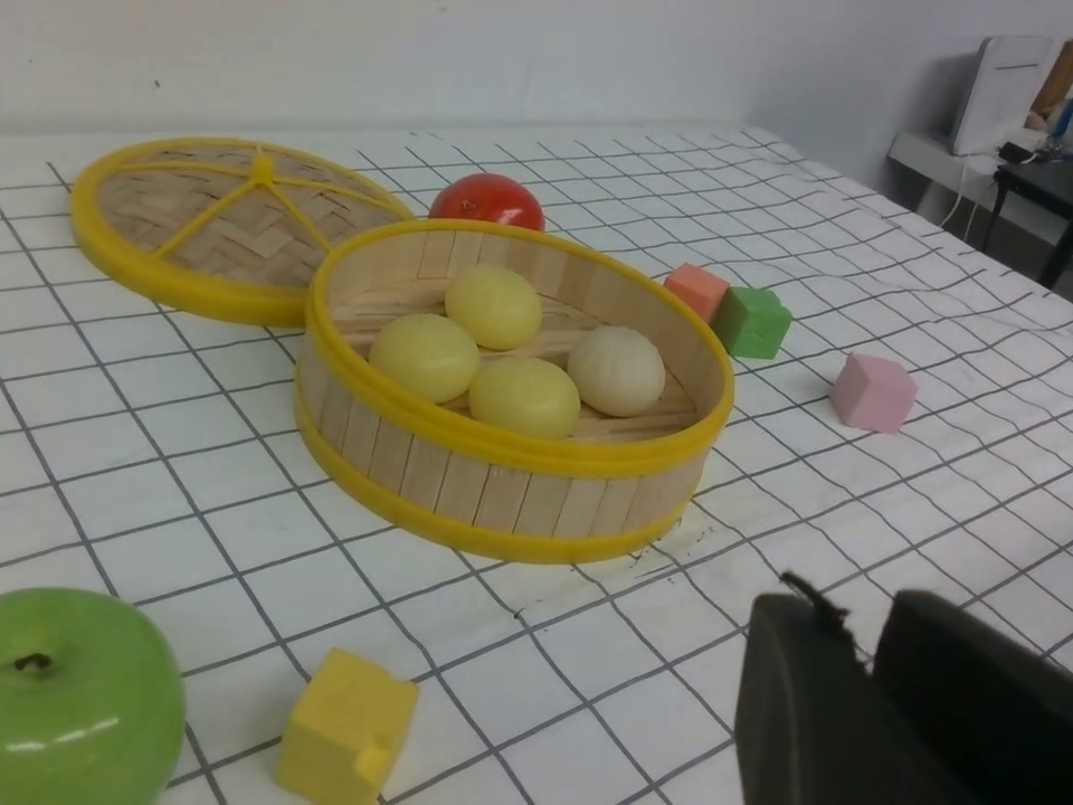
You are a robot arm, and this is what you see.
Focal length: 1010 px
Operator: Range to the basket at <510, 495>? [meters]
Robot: 0.436
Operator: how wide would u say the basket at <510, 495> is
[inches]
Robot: 7.7
